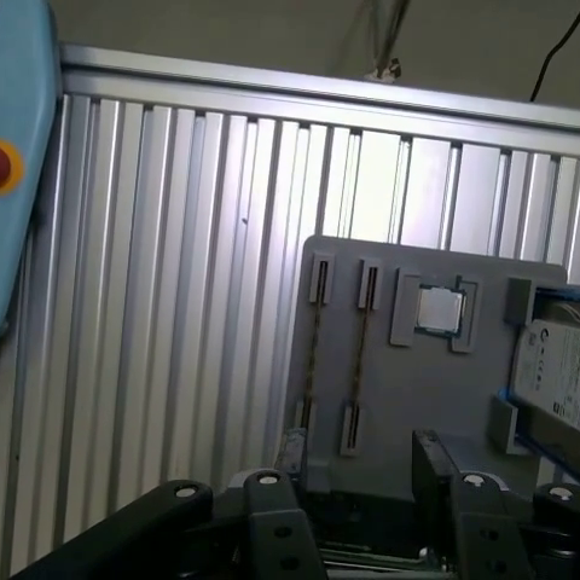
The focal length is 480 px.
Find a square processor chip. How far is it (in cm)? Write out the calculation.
Pixel: (440, 309)
Endpoints: (418, 309), (462, 312)
Apparent size = sqrt((462 - 418)^2 + (312 - 309)^2) = 44 px
True size ≈ 3.2 cm
Depth = focal length * true size / apparent size = 480 * 3.2 / 44 = 34.9 cm
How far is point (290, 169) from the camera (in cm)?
36.3
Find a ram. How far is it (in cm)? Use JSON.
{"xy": [360, 353], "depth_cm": 36.2}
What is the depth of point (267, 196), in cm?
36.4
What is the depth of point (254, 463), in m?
0.38
